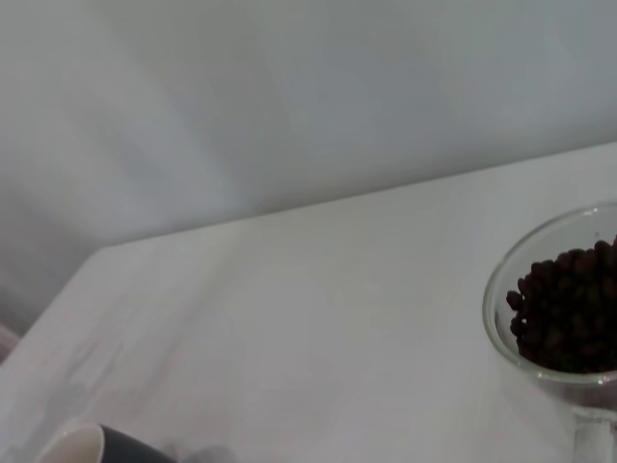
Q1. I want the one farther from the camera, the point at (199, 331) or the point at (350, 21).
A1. point at (199, 331)

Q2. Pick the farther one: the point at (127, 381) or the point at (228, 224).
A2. point at (228, 224)

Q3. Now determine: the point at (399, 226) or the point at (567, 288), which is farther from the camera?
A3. point at (399, 226)

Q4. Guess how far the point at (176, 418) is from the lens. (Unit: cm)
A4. 47.3

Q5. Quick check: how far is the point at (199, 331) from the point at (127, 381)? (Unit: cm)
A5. 9.1

